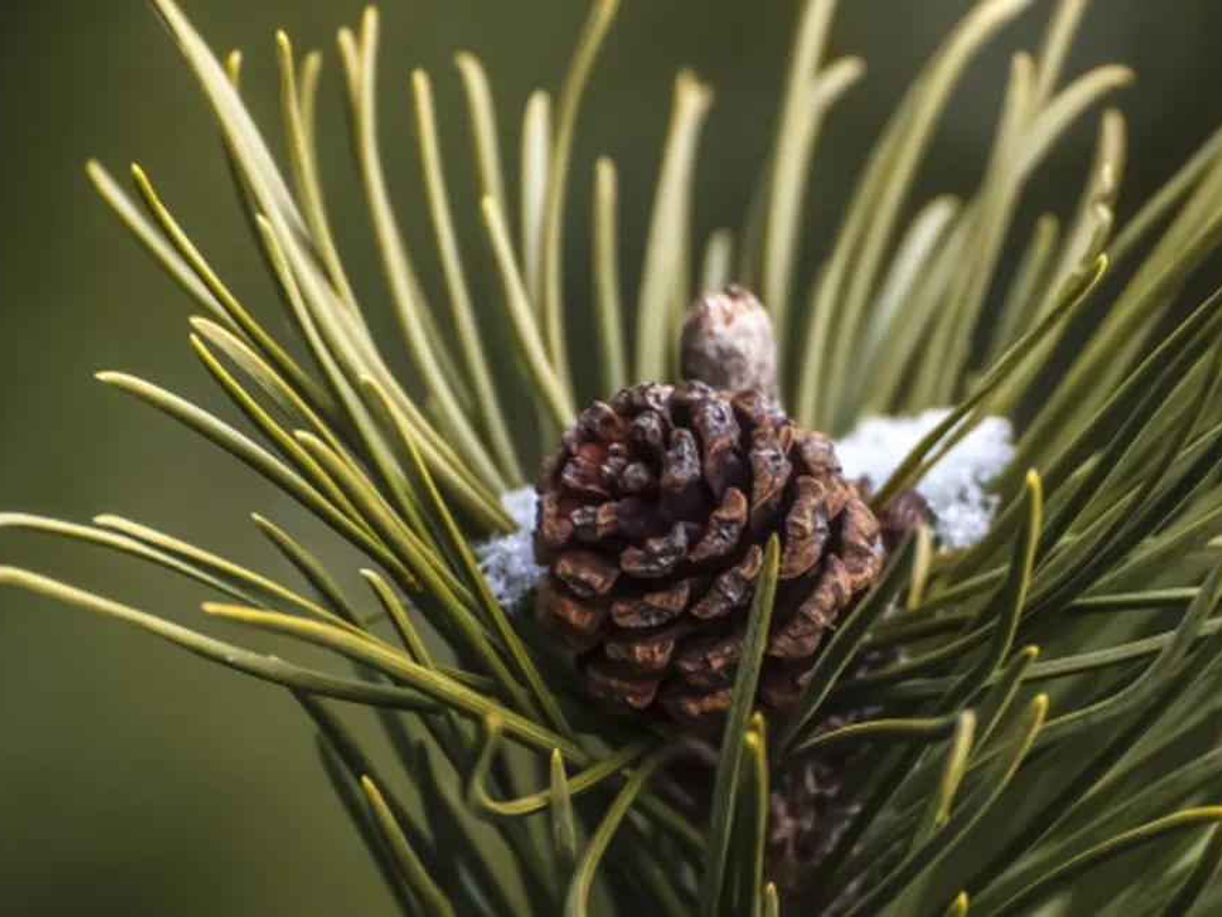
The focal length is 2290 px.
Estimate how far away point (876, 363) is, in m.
0.287
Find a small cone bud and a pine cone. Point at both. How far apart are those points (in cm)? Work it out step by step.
Small cone bud: at (730, 342), depth ≈ 24.5 cm
Pine cone: at (696, 546), depth ≈ 21.6 cm
Gap in the image plane ≈ 2.1 cm
Depth gap = 24.5 − 21.6 = 2.9 cm
Distance = √(gap in the image plane² + depth gap²) = √(2.1² + 2.9²) = 3.6 cm
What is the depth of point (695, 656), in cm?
21.8
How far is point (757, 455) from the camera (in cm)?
21.8
